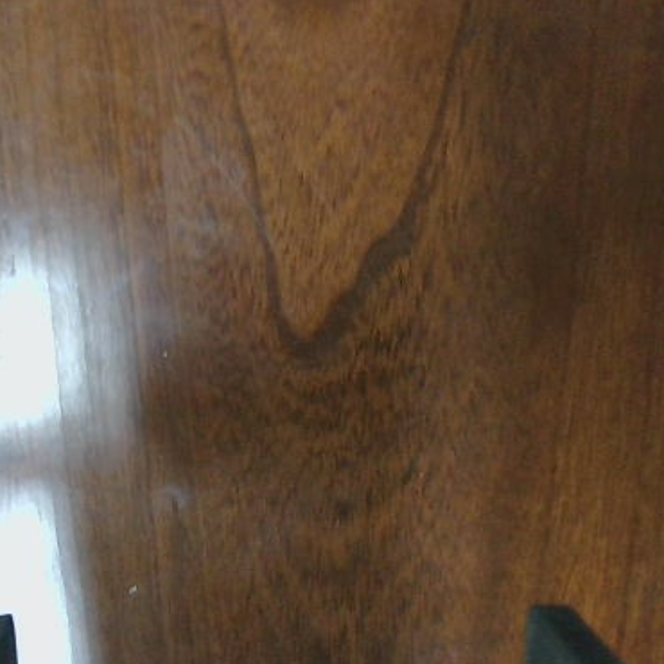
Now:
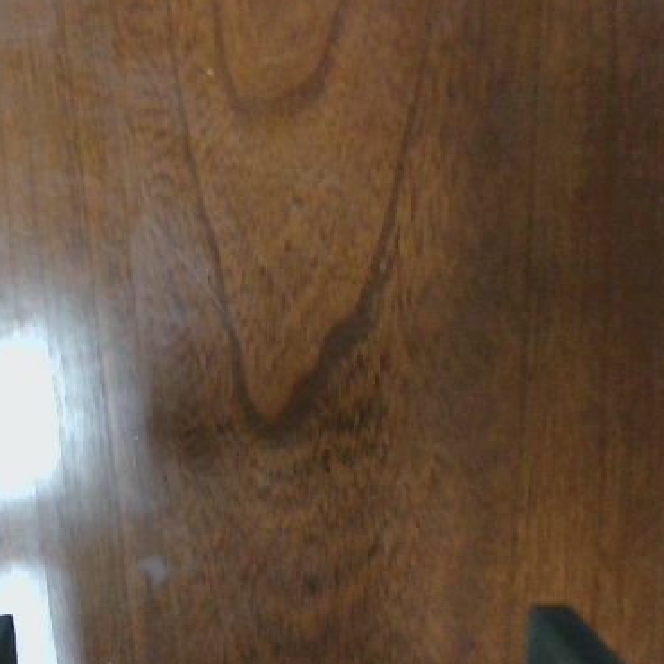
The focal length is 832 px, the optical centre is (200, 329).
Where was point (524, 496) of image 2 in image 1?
[567, 421]
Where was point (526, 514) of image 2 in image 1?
[568, 440]
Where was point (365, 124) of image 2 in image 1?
[416, 22]
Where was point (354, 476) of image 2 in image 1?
[390, 398]
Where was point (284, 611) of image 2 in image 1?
[313, 534]
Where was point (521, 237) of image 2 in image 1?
[577, 148]
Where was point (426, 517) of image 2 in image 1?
[463, 442]
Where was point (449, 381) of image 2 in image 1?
[494, 300]
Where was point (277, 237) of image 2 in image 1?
[317, 144]
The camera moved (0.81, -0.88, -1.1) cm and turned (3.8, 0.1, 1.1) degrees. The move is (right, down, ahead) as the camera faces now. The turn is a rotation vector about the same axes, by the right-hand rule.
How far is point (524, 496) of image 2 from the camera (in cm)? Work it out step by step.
Match in image 1: (567, 421)
Lens distortion: small
Corrected for the turn = (567, 421) rotated by (-3.8, -0.1, -1.1) degrees = (571, 470)
Parallax in x = 571 - 524 = 47 px
Pixels from centre = 571 - 200 = 371 px
Depth = (focal length * move right - pixels from centre * move ahead) / parallax = (832 * 0.81 - 371 * (-1.1)) / 47 = (673.92 - (-408.1)) / 47 = 1082.02 / 47 = 23.0 cm
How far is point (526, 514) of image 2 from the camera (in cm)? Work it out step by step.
Match in image 1: (568, 440)
Lens distortion: small
Corrected for the turn = (568, 440) rotated by (-3.8, -0.1, -1.1) degrees = (573, 489)
Parallax in x = 573 - 526 = 47 px
Pixels from centre = 573 - 200 = 373 px
Depth = (focal length * move right - pixels from centre * move ahead) / parallax = (832 * 0.81 - 373 * (-1.1)) / 47 = (673.92 - (-410.3)) / 47 = 1084.22 / 47 = 23.1 cm
